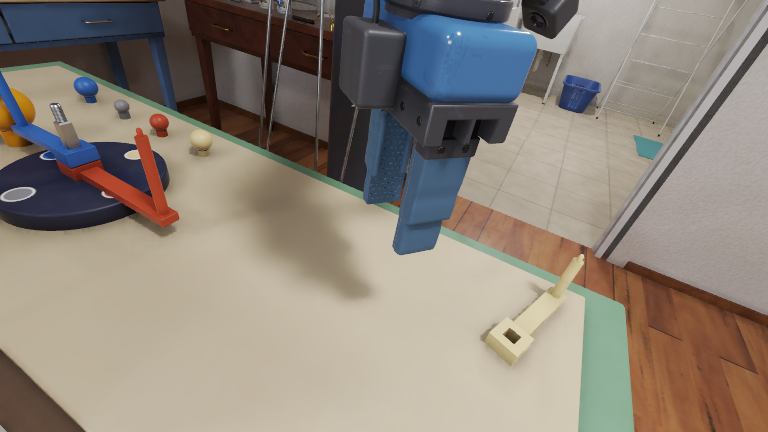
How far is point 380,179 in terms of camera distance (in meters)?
0.25

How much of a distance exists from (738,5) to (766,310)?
338.5 centimetres

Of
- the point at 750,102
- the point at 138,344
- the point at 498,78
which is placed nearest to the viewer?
the point at 498,78

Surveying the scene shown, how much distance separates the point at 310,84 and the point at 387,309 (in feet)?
6.66

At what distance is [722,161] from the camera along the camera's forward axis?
1320 mm

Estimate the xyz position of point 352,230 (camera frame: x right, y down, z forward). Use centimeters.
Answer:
(-3.4, 1.6, 36.5)

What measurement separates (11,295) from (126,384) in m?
0.13

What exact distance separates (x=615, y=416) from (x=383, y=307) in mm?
190

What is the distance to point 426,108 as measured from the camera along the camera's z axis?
0.486 ft

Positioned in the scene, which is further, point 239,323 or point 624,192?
point 624,192

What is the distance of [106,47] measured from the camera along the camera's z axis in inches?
73.15

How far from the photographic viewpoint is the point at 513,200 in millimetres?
2063

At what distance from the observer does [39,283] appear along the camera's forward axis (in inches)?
10.29

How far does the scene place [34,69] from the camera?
0.58 m

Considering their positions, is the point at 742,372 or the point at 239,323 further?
the point at 742,372

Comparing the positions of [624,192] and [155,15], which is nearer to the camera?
[155,15]

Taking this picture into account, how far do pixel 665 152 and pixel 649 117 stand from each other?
3.26 meters

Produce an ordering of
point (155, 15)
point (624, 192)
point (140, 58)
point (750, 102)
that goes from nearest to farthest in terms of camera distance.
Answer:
point (750, 102) → point (155, 15) → point (140, 58) → point (624, 192)

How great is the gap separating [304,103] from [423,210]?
7.049ft

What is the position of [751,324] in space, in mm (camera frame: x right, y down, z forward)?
(1623, 479, 1507)

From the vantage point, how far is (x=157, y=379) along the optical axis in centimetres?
21.9

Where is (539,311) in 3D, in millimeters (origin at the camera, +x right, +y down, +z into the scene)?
(137, 84, 300)

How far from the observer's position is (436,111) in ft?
0.48
